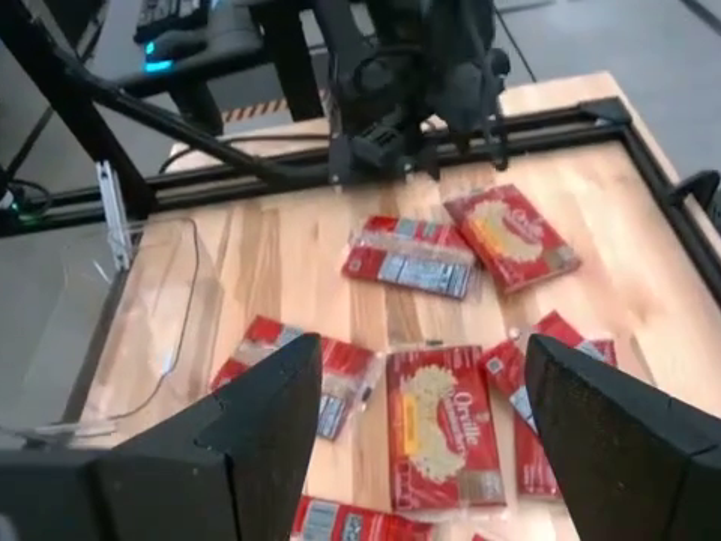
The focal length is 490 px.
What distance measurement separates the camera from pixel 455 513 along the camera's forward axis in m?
0.424

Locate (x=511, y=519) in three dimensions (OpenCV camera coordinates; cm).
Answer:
(13.2, 21.7, 41.4)

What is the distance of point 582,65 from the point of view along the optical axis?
2.299 meters

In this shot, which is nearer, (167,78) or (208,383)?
(208,383)

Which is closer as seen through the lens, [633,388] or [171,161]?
[633,388]

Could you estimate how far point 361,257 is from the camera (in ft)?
2.079

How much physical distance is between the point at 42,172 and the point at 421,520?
8.900 feet

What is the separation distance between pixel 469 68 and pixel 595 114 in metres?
0.374

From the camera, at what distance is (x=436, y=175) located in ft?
2.294

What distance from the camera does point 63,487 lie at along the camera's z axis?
35 millimetres

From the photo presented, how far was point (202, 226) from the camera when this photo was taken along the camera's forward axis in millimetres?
733

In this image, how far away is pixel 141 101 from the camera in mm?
645

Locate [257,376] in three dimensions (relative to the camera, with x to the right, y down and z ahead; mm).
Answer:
(-17, 18, 82)

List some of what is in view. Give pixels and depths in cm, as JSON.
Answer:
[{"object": "basket", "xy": [120, 331], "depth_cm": 63.7}]

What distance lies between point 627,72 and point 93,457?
8.790 feet

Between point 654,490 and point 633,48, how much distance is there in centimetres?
283.5

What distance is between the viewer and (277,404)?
7.4cm
